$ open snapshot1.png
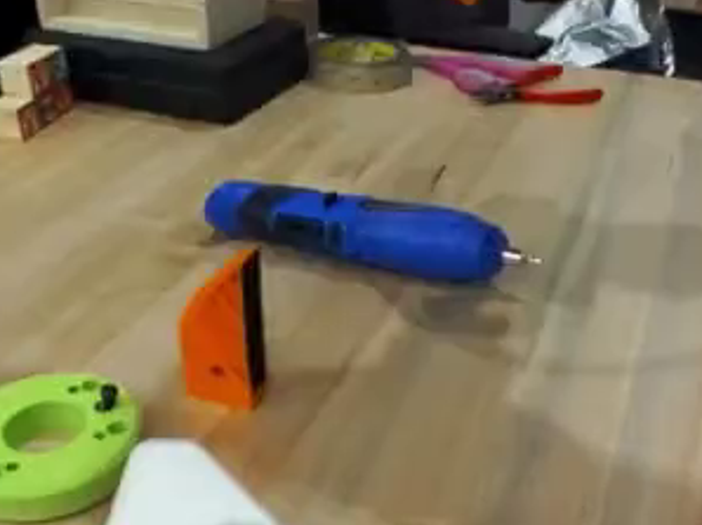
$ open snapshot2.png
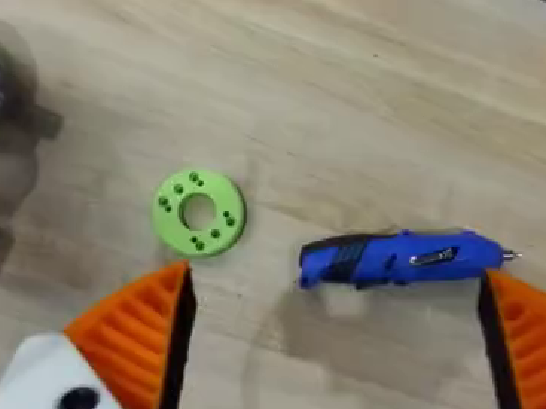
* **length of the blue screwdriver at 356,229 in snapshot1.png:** 22.1 cm
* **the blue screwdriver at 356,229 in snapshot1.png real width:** 4.5 cm
